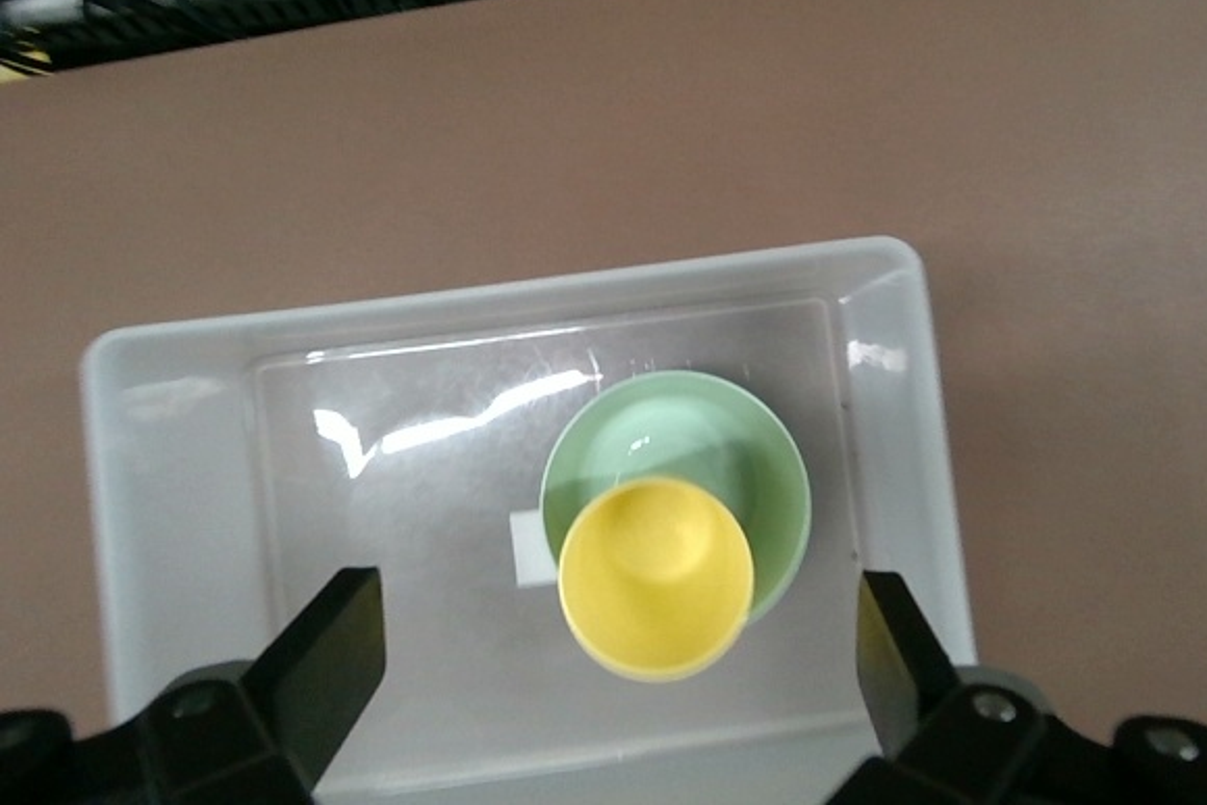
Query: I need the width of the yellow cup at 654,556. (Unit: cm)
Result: 7.6 centimetres
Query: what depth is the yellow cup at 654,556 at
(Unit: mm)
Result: 358 millimetres
